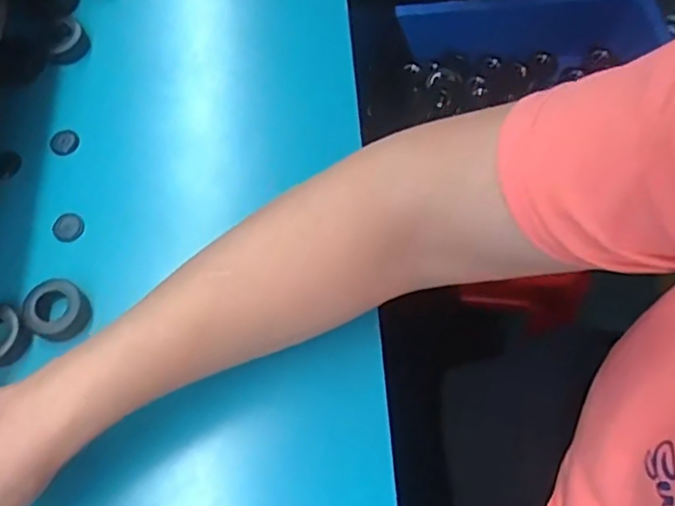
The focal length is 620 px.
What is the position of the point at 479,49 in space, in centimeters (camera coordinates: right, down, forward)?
(18.2, -26.5, 82.3)

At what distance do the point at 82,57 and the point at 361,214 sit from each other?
13.14 inches

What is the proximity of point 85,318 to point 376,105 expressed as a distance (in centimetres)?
46.6

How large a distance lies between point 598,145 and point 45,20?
0.46 m

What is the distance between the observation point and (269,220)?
0.996 feet

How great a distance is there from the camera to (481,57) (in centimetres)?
83.6

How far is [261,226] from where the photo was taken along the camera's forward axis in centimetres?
30.3

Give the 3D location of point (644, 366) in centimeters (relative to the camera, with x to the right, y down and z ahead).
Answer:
(14.4, 5.4, 30.3)

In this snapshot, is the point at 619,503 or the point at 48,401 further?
the point at 619,503

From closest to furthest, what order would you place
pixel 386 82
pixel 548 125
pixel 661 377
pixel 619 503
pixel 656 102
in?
pixel 656 102
pixel 548 125
pixel 661 377
pixel 619 503
pixel 386 82

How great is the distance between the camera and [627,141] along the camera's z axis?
0.782ft

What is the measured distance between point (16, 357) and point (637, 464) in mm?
351

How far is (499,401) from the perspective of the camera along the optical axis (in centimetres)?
50.2

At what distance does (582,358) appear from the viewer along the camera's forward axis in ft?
1.57

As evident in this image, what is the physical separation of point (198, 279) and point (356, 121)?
22.7 centimetres

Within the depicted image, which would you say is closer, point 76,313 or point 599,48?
point 76,313

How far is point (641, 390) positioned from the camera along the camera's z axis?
1.002 ft

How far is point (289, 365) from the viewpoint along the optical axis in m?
0.35

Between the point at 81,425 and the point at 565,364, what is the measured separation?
1.164ft

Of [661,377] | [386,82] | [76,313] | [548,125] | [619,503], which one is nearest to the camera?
[548,125]

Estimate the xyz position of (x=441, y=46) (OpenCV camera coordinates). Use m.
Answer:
(0.133, -0.268, 0.818)

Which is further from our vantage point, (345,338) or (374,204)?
(345,338)

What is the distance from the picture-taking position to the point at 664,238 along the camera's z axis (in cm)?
25.1
